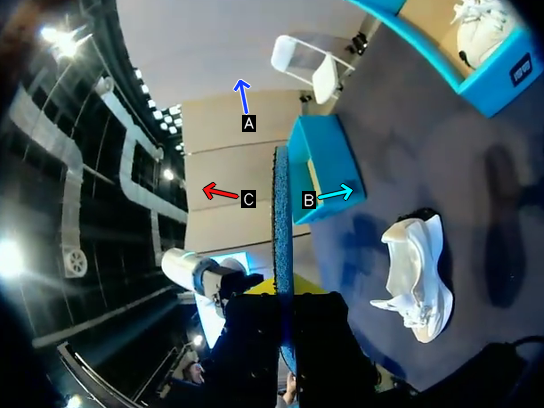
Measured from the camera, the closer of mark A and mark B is mark B.
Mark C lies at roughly 242.1cm from the camera.
